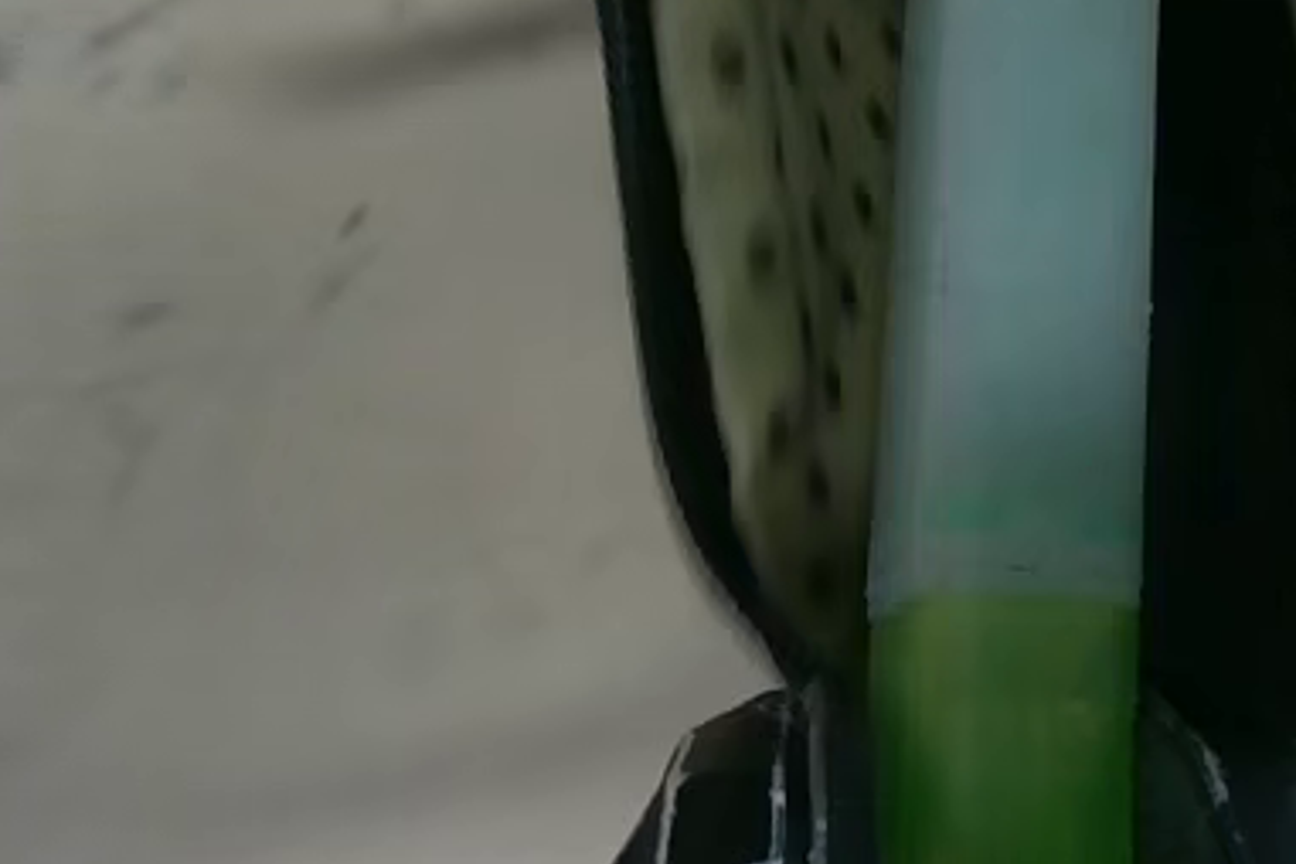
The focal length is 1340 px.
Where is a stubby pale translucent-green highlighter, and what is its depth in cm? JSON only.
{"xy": [1018, 338], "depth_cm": 9.2}
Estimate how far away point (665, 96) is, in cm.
10.0
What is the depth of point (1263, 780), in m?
0.07
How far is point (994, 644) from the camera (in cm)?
8.8
